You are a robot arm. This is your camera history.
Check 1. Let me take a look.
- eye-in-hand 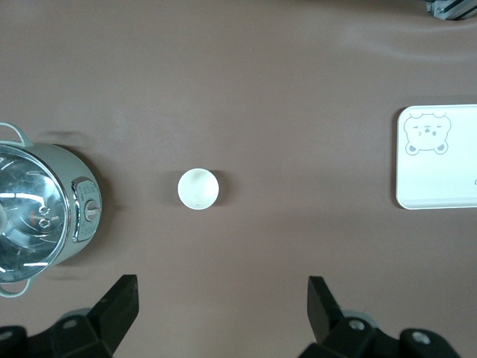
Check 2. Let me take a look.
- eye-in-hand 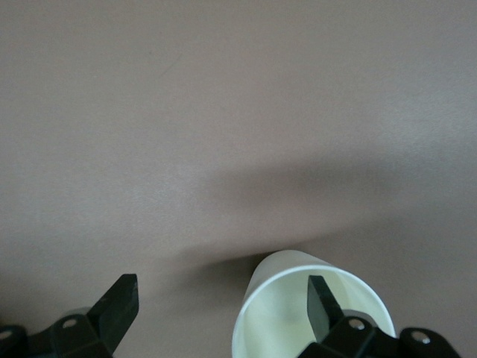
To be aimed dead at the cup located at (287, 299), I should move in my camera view down.
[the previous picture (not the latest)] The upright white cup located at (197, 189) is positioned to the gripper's left.
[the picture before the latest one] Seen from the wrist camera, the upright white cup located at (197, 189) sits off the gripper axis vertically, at 0.014 m up.
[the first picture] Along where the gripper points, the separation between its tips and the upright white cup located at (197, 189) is 0.385 m.
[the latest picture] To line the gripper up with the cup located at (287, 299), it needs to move 0.045 m to the right.
